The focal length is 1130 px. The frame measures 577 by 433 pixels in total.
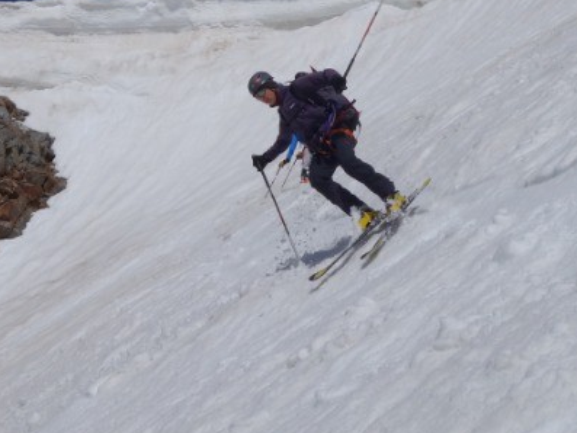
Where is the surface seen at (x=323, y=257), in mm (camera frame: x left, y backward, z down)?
(-316, -10736, 390)

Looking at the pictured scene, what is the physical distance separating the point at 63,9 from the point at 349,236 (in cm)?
2560

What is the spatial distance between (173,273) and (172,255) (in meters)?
2.01

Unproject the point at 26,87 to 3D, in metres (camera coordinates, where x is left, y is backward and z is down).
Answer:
(7.37, -31.49, -3.63)

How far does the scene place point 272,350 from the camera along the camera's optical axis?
8300mm

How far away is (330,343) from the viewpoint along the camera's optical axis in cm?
751

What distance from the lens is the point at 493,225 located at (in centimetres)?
810

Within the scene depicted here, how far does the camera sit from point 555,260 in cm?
662

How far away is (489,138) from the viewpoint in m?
11.6

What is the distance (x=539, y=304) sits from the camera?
600cm

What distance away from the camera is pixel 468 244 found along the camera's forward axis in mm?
8025

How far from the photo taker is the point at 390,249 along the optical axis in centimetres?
930

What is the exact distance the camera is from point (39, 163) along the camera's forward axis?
2796 centimetres

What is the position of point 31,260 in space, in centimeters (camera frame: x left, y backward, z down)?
(553, -2395, 95)
